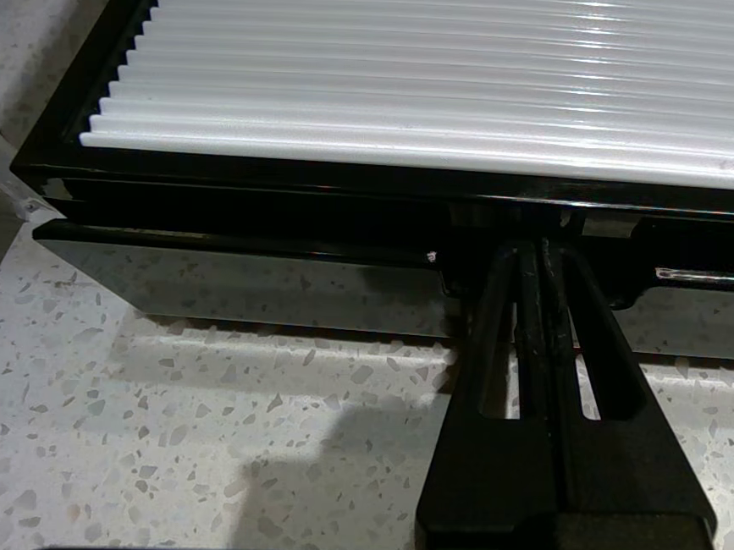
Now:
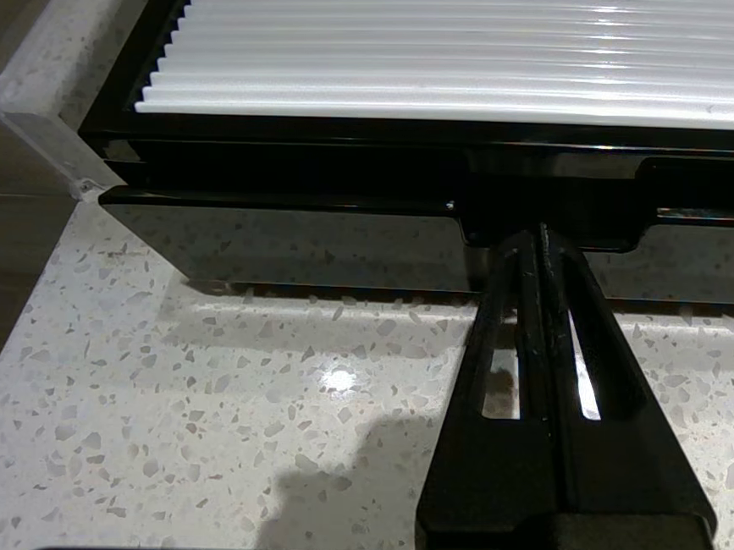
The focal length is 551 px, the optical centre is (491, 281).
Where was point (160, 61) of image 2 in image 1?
[112, 85]
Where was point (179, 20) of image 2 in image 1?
[136, 38]
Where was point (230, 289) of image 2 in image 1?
[191, 327]
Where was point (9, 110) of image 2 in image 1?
out of view
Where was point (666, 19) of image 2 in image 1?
[676, 60]
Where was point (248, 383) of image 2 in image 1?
[208, 435]
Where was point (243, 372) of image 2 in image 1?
[202, 422]
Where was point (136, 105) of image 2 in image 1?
[81, 136]
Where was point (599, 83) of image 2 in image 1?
[604, 131]
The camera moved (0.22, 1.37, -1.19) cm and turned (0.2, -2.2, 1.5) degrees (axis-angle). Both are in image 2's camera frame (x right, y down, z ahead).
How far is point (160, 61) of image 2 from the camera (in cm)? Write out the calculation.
In image 1: (112, 85)
Lens distortion: small
With the camera's turn undone = (112, 85) rotated by (-0.2, 2.2, -1.5) degrees = (138, 102)
Parallax in y = 102 − 61 = 41 px
Pixels from centre = 102 − 281 = -179 px
Depth = (focal length × move down − pixels from centre × move ahead) ÷ parallax = (551 × 1.37 − (-179) × (-1.19)) ÷ 41 = (754.87 − 213.01) ÷ 41 = 541.86 ÷ 41 = 13.2 cm
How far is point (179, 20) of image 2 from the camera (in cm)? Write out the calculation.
In image 1: (136, 38)
Lens distortion: small
With the camera's turn undone = (136, 38) rotated by (-0.2, 2.2, -1.5) degrees = (160, 55)
Parallax in y = 55 − 20 = 35 px
Pixels from centre = 55 − 281 = -226 px
Depth = (focal length × move down − pixels from centre × move ahead) ÷ parallax = (551 × 1.37 − (-226) × (-1.19)) ÷ 35 = (754.87 − 268.94) ÷ 35 = 485.93 ÷ 35 = 13.9 cm
